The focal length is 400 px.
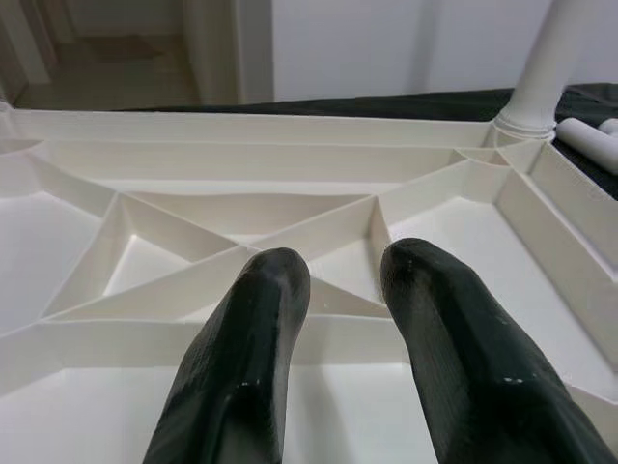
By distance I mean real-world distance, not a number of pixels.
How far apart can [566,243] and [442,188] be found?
0.236 ft

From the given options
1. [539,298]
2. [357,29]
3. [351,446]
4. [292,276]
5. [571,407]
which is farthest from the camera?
[357,29]

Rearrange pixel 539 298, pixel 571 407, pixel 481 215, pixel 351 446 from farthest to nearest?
pixel 481 215
pixel 539 298
pixel 351 446
pixel 571 407

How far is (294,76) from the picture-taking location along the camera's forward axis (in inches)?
16.97

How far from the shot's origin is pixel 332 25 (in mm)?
409

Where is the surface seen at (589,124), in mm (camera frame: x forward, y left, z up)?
(387, -278, 104)

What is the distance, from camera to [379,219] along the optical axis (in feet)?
0.671

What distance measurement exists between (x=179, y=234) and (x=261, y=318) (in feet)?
0.445

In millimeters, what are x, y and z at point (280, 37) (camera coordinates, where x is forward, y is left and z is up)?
(405, 34, 199)

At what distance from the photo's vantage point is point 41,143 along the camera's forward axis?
214 millimetres

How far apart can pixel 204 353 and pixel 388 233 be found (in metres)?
0.144

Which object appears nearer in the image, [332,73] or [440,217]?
[440,217]

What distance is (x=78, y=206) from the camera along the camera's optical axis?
0.726ft

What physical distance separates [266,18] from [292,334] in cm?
41.6

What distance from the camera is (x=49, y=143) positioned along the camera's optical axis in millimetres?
216

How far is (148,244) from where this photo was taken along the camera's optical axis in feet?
0.664

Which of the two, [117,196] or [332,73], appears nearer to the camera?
[117,196]

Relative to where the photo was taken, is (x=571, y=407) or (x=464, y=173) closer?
(x=571, y=407)

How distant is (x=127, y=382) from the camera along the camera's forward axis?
13.6 centimetres

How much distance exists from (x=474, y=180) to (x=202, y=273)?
17.5 cm

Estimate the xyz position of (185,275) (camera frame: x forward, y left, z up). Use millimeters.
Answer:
(160, 52, -19)

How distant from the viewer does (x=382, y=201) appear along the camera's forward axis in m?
0.214
